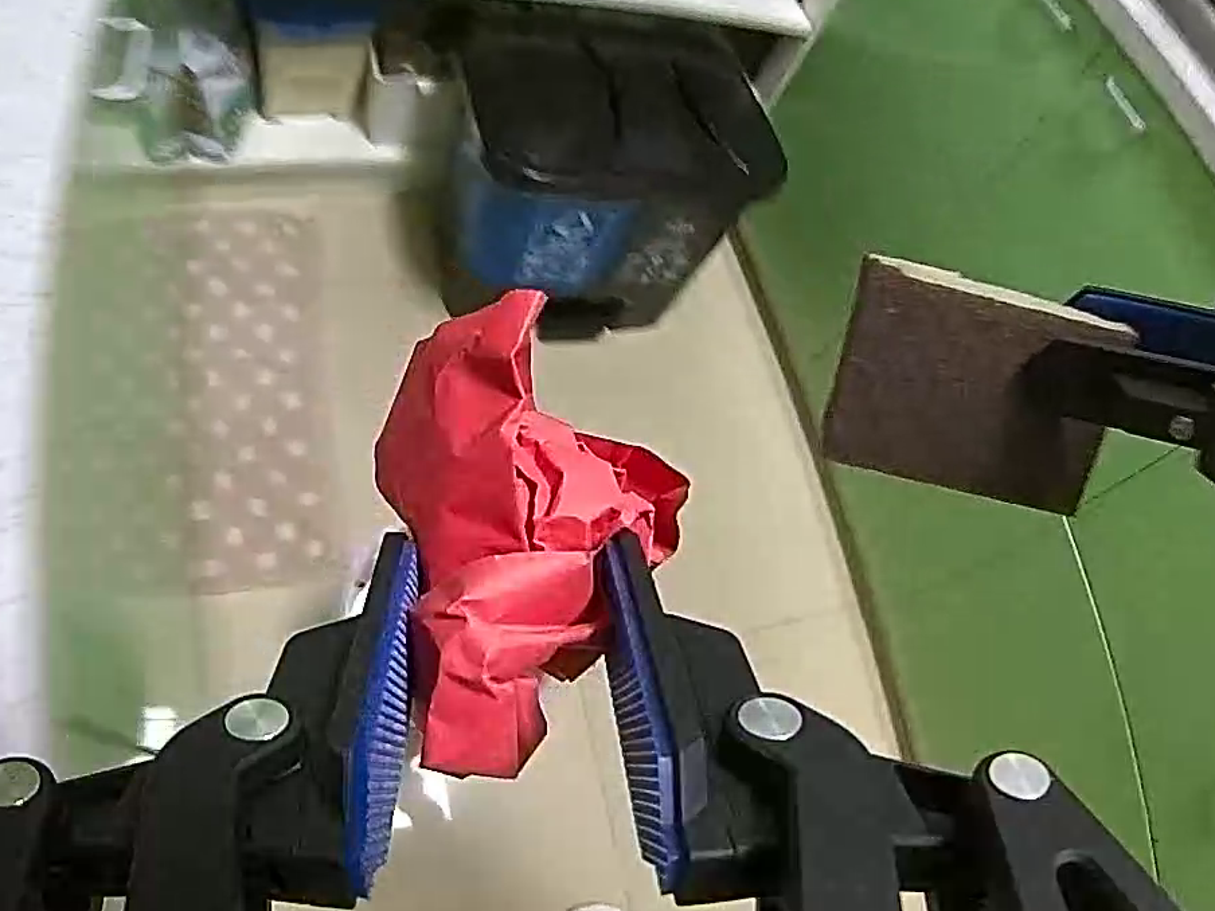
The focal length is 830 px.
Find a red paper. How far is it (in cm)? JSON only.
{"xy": [504, 496], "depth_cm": 11.1}
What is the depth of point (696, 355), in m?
1.293
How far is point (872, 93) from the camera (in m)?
1.039
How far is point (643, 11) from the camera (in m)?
1.124
